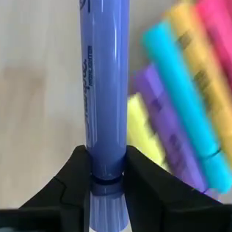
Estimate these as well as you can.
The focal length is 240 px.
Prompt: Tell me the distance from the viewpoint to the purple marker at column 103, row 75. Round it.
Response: Close to 8 centimeters.

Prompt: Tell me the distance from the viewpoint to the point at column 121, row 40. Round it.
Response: Close to 8 centimeters.

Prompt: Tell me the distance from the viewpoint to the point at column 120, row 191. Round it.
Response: Close to 10 centimeters.

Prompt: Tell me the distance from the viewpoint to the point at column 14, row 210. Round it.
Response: Close to 3 centimeters.

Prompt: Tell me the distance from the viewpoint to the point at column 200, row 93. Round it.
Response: Close to 16 centimeters.

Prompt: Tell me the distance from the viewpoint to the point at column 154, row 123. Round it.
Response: Close to 16 centimeters.

